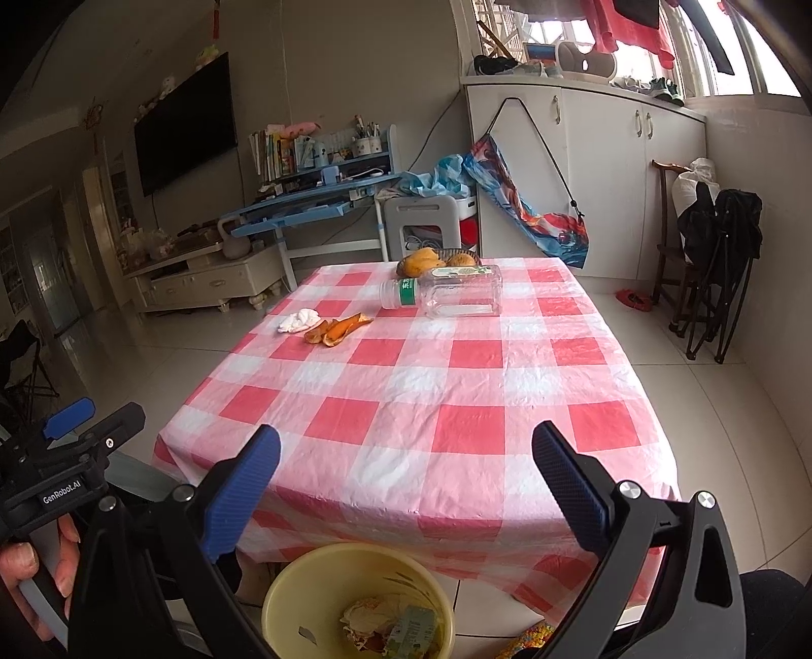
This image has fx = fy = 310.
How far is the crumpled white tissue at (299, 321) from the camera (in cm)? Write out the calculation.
Actual span ≈ 6.2 cm
Endpoints: (279, 332), (318, 312)
Span in the image = √((318 - 279)² + (332 - 312)²) = 44 px
Distance from the camera = focal length · actual span / span in the image = 310 · 6.2 / 44 = 43.7 cm
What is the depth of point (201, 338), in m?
1.44
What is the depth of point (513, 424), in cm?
23.4
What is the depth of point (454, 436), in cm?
23.6
